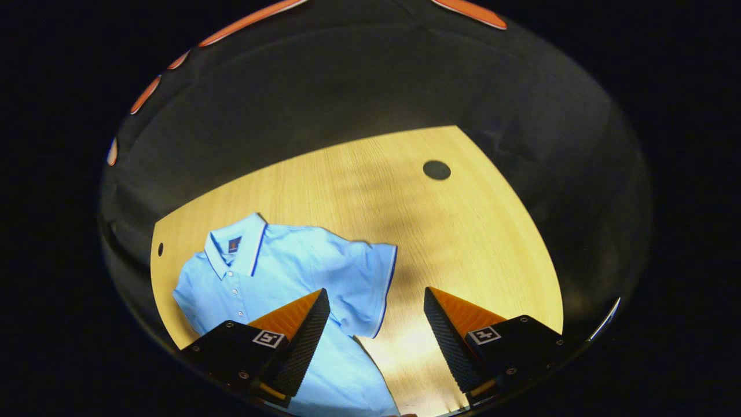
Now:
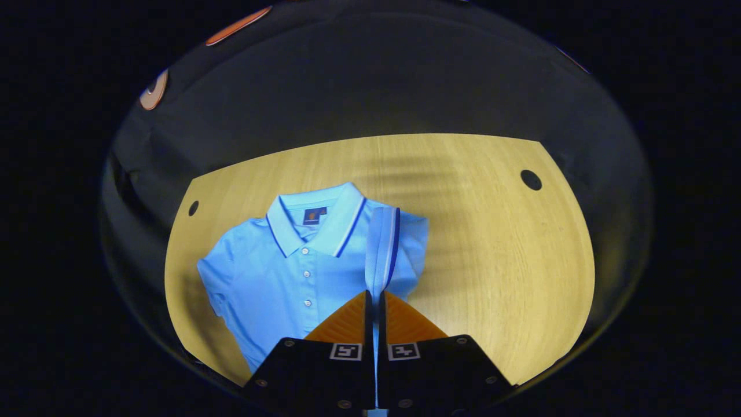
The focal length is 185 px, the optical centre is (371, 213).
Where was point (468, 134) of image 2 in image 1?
[367, 138]
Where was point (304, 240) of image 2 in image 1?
[229, 265]
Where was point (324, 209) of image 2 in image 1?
[240, 238]
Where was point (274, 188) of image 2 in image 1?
[209, 224]
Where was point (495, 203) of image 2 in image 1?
[388, 205]
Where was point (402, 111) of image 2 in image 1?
[290, 136]
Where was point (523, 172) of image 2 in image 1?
[427, 164]
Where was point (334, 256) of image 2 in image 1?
[250, 275]
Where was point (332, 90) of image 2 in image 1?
[227, 134]
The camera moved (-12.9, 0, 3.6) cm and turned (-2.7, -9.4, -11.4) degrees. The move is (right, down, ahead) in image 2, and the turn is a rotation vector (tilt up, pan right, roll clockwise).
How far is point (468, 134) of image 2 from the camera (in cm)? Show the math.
Same point in image 1: (367, 138)
Lens distortion: too large to triangulate
Estimated depth: about 35.9 cm
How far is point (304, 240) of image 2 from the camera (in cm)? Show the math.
Same point in image 1: (229, 265)
Lens distortion: too large to triangulate
Estimated depth: about 26.5 cm
